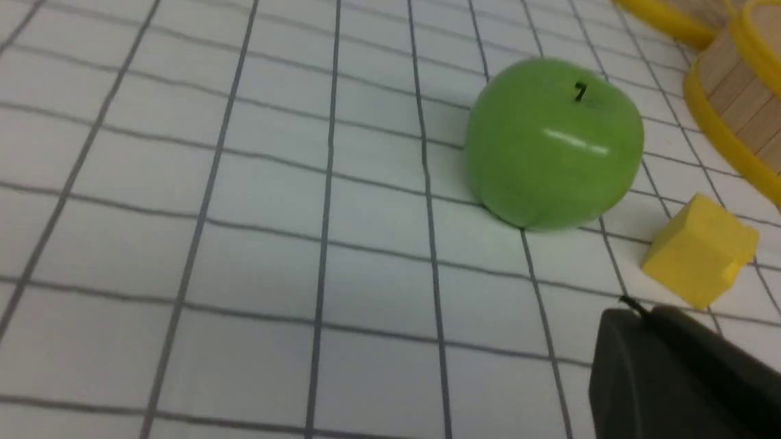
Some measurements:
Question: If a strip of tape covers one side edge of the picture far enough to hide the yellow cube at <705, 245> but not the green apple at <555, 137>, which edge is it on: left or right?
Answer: Right

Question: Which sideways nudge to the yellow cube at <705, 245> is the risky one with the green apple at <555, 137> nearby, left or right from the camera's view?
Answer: Left

